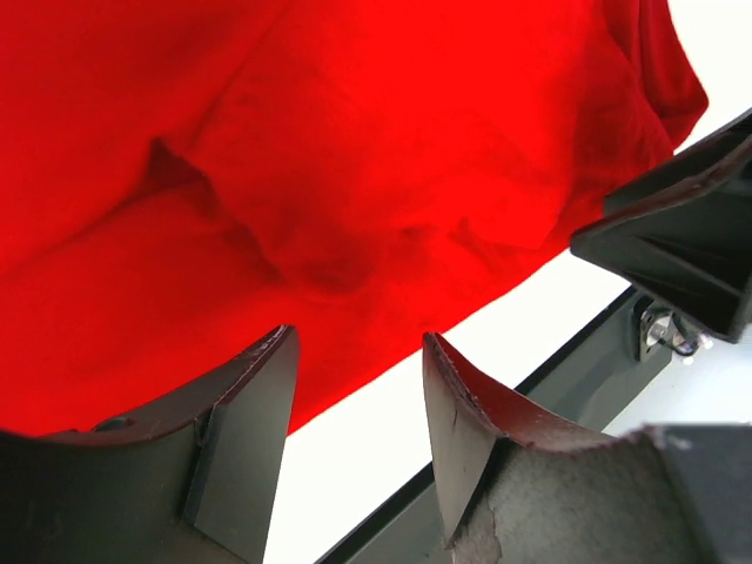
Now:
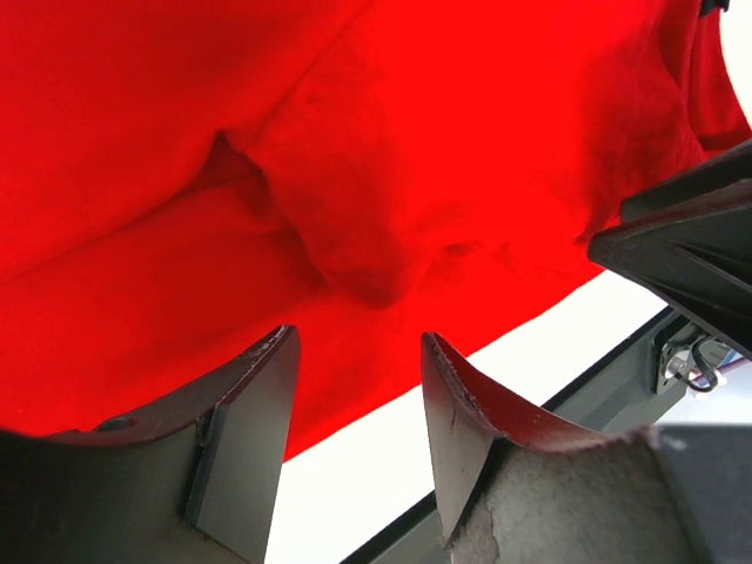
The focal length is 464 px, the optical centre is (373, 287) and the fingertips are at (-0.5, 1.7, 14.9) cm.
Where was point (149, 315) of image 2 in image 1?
[111, 319]
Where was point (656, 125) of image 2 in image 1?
[607, 96]
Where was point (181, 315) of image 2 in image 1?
[142, 317]
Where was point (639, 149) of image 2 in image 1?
[593, 122]
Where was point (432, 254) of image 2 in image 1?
[387, 240]
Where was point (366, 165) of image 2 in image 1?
[309, 159]
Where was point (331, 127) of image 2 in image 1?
[271, 126]
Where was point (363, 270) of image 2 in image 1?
[317, 261]
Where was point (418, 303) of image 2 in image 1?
[381, 288]
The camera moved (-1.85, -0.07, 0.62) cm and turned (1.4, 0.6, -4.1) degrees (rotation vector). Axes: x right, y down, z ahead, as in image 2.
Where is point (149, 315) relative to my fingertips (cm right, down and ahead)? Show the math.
Same point in image 1: (111, 319)
Lens distortion: small
With the camera's turn undone = (111, 319) rotated by (-1.4, -0.6, 4.1) degrees = (102, 311)
Shift in x = 102 - 149 = -47 px
Pixels from centre = 102 - 373 = -271 px
Depth = (focal length * move right - pixels from centre * move ahead) / shift = (464 * (-1.85) - (-271) * 0.62) / (-47) = (-858.4 - (-168.02)) / (-47) = -690.38 / (-47) = 14.7 cm
Right of the camera = (x - centre x) * depth / focal length = (149 - 373) * 14.7 / 464 = -7.1 cm
Down from the camera = (y - centre y) * depth / focal length = (315 - 287) * 14.7 / 464 = 0.9 cm
From the fingertips = (right, down, depth) - fingertips = (-7.1, 0.9, 14.7) - (-0.5, 1.7, 14.9) = (-6.6, -0.8, -0.2) cm
Between the fingers? no
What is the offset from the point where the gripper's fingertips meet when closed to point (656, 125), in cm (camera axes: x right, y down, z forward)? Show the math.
Same point in image 1: (607, 96)
Lens distortion: small
With the camera's turn undone = (607, 96) rotated by (-1.4, -0.6, 4.1) degrees = (611, 127)
Shift in x = 611 - 656 = -45 px
Pixels from centre = 611 - 373 = 238 px
Depth = (focal length * move right - pixels from centre * move ahead) / shift = (464 * (-1.85) - 238 * 0.62) / (-45) = (-858.4 - 147.56) / (-45) = -1005.96 / (-45) = 22.4 cm
Right of the camera ~ 13.9 cm
Down from the camera ~ -8.0 cm
From the fingertips = (right, down, depth) - fingertips = (13.9, -8.0, 22.4) - (-0.5, 1.7, 14.9) = (14.4, -9.7, 7.5) cm
Between the fingers? no
